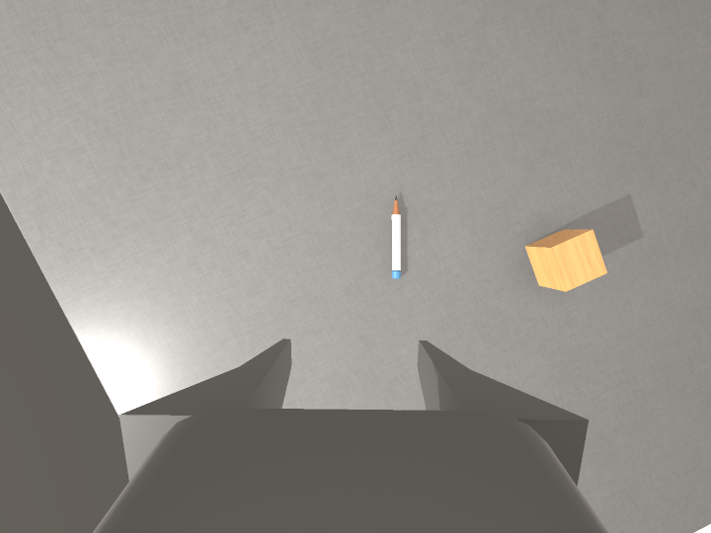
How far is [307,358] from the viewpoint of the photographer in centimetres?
41.8

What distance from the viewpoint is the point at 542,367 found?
0.45 metres

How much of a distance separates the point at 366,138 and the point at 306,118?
6.3 cm

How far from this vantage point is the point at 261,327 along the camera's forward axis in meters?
0.41

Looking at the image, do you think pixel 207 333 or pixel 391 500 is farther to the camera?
pixel 207 333

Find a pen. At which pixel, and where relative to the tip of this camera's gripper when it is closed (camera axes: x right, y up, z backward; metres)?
[396, 241], offset (0.042, 0.060, -0.249)

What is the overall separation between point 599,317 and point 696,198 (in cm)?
17.4

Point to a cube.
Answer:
[566, 259]

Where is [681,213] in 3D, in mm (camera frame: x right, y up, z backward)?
(369, 60, -454)

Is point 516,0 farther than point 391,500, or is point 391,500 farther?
point 516,0

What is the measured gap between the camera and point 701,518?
491 millimetres

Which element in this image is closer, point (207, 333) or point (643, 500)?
point (207, 333)

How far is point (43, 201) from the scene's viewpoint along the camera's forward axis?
0.38 m

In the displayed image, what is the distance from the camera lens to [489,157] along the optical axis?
42.3 centimetres

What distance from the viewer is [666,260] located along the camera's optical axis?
0.46 metres

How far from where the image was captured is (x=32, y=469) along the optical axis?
496 mm

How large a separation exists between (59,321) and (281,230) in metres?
0.50

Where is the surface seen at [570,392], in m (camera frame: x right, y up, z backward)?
(0.244, -0.143, -0.456)

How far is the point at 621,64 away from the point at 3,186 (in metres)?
0.63
